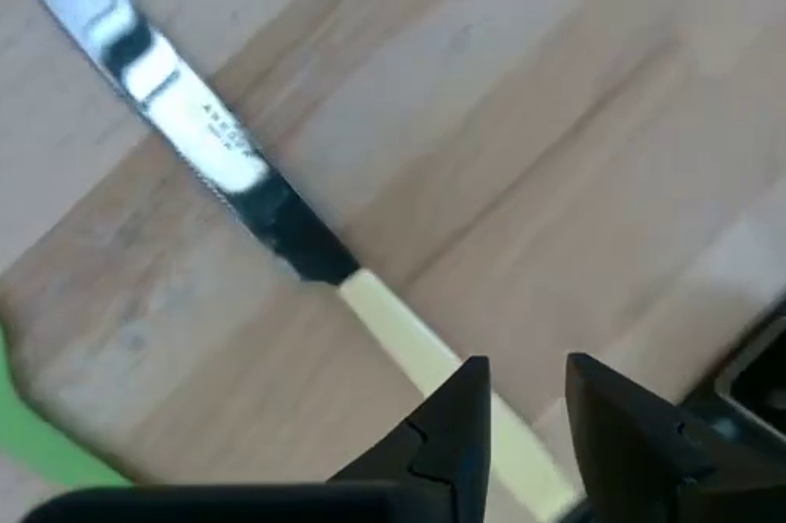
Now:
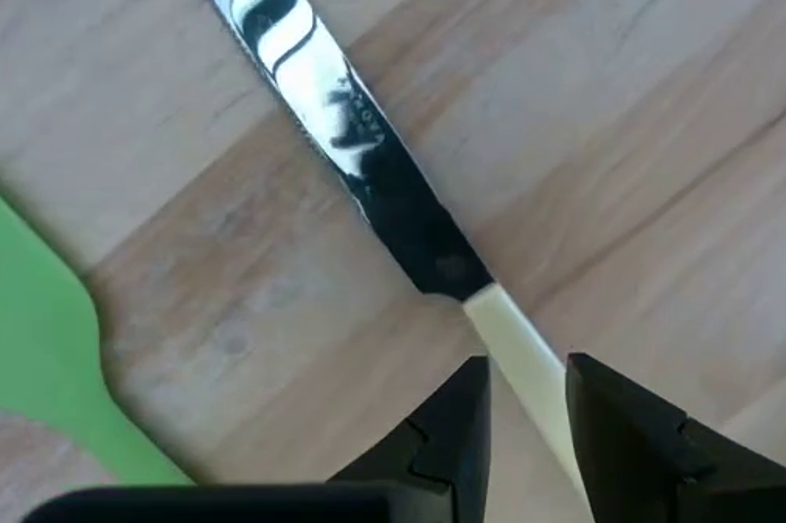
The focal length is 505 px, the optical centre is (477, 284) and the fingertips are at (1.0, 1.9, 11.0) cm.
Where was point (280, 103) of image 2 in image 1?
[153, 130]
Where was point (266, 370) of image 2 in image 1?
[168, 363]
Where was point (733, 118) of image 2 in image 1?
[557, 112]
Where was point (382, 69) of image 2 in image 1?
[243, 95]
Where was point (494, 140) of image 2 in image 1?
[350, 150]
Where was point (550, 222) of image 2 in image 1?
[409, 213]
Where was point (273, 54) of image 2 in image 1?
[144, 89]
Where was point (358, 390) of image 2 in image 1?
[255, 372]
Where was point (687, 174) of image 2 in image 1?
[523, 161]
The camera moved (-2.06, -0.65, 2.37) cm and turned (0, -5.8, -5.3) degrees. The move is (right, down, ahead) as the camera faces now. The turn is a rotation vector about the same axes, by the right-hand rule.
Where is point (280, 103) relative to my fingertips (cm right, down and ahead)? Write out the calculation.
Same point in image 1: (153, 130)
Lens distortion: small
With the camera's turn undone = (153, 130) rotated by (0, 5.8, 5.3) degrees = (235, 113)
Disparity in x = 235 - 280 = -45 px
Pixels from centre = 235 - 477 = -242 px
Depth = (focal length * move right - pixels from centre * move ahead) / disparity = (505 * (-2.06) - (-242) * 2.37) / (-45) = (-1040.3 - (-573.54)) / (-45) = -466.76 / (-45) = 10.4 cm
Right of the camera = (x - centre x) * depth / focal length = (280 - 477) * 10.4 / 505 = -4.1 cm
Down from the camera = (y - centre y) * depth / focal length = (103 - 284) * 10.4 / 505 = -3.7 cm
From the fingertips = (right, down, depth) - fingertips = (-4.1, -3.7, 10.4) - (1.0, 1.9, 11.0) = (-5.1, -5.6, -0.6) cm
Is that point where the fingertips would close? no
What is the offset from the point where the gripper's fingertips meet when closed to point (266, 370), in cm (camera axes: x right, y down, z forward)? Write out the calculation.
Same point in image 1: (168, 363)
Lens distortion: small
With the camera's turn undone = (168, 363) rotated by (0, 5.8, 5.3) degrees = (229, 334)
Disparity in x = 229 - 266 = -37 px
Pixels from centre = 229 - 477 = -248 px
Depth = (focal length * move right - pixels from centre * move ahead) / disparity = (505 * (-2.06) - (-248) * 2.37) / (-37) = (-1040.3 - (-587.76)) / (-37) = -452.54 / (-37) = 12.2 cm
Right of the camera = (x - centre x) * depth / focal length = (266 - 477) * 12.2 / 505 = -5.1 cm
Down from the camera = (y - centre y) * depth / focal length = (370 - 284) * 12.2 / 505 = 2.1 cm
From the fingertips = (right, down, depth) - fingertips = (-5.1, 2.1, 12.2) - (1.0, 1.9, 11.0) = (-6.1, 0.2, 1.2) cm
Is that point where the fingertips would close? no
